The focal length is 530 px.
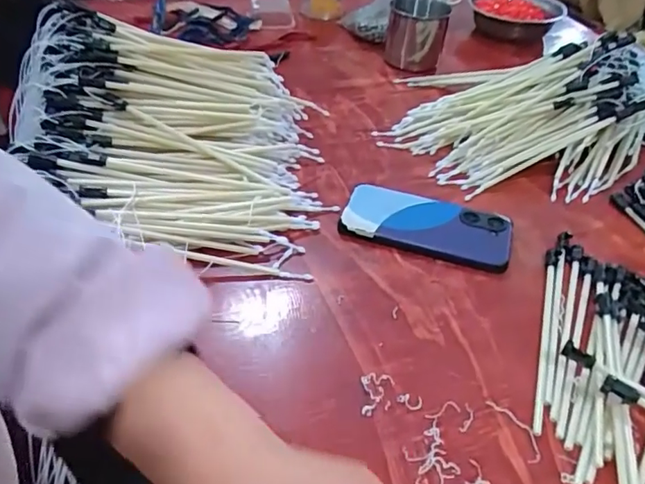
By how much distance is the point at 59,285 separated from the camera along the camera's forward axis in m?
0.247

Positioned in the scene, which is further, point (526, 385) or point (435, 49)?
point (435, 49)

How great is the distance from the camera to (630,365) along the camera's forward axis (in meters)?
0.415

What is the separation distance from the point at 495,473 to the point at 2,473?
28.9cm

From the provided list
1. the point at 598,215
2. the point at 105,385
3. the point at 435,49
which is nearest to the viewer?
the point at 105,385

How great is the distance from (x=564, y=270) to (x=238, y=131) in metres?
0.356

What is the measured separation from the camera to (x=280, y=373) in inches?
15.99

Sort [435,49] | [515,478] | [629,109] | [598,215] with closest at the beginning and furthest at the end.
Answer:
1. [515,478]
2. [598,215]
3. [629,109]
4. [435,49]

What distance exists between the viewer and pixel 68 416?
245 millimetres

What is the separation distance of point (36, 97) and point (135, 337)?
0.376m

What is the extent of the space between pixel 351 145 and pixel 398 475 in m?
0.407

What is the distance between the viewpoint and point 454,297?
474 millimetres

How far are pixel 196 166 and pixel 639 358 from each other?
0.429 metres

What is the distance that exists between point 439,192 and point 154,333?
413mm

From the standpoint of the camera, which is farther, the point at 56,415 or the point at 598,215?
the point at 598,215

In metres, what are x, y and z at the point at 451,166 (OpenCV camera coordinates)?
(0.150, -0.088, 0.619)

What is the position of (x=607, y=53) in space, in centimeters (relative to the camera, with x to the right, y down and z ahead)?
(35.3, -23.4, 65.9)

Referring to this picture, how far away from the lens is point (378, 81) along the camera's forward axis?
0.794 metres

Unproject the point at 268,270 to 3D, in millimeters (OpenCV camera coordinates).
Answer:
(-49, 25, 482)

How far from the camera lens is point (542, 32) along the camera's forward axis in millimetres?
940

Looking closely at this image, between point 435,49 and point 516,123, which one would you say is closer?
point 516,123

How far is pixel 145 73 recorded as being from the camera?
548 millimetres

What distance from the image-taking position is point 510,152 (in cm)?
62.5
